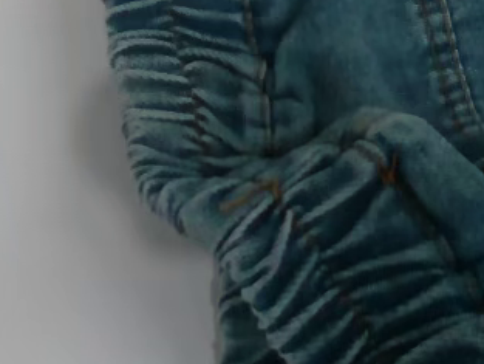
Distance from camera to the waist @ column 188, row 54: does it exceed 20 cm? Yes or no? Answer: yes
How far into the scene is the surface at column 232, row 39, counting from the camera, in cm? Answer in a sentence. Answer: The z-distance from the camera to the surface at column 232, row 39 is 26.9 cm.
What's the camera's distance to the surface at column 93, row 259, in cm? Answer in a sentence. Answer: From the lens, the surface at column 93, row 259 is about 25.8 cm away.
